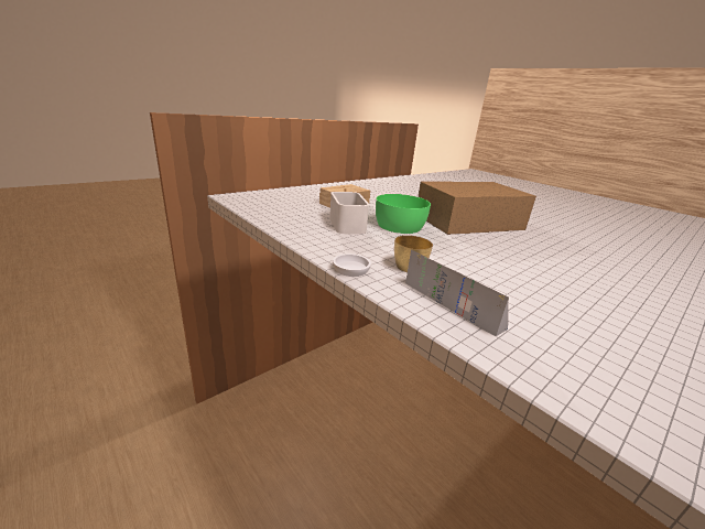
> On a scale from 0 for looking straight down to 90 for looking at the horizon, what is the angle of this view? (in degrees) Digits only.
65
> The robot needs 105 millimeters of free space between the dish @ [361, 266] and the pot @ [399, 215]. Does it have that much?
Yes.
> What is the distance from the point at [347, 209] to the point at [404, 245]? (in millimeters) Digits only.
131
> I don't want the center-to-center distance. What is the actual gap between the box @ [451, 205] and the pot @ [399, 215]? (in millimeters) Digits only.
20
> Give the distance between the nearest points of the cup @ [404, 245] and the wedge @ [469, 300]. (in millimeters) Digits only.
16
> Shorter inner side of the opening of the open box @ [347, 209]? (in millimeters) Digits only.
49
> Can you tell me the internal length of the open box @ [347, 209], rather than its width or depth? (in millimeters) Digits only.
87
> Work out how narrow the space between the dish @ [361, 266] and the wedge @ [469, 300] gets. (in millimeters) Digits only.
51
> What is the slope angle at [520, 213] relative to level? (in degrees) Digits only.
90
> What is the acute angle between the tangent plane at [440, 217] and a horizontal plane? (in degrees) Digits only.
90
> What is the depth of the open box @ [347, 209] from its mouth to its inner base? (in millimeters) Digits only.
47
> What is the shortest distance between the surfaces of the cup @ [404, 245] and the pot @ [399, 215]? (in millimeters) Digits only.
107
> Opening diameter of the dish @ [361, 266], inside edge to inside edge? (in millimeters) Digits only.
46
